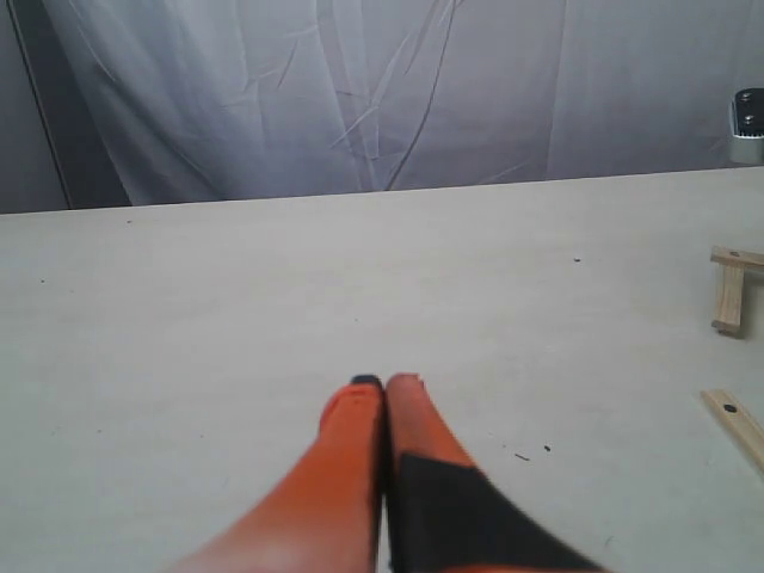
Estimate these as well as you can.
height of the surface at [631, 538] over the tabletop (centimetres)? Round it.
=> It's 0 cm up.
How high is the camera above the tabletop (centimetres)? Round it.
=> The camera is at 27 cm.
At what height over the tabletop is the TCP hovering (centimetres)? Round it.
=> The drop is 19 cm.
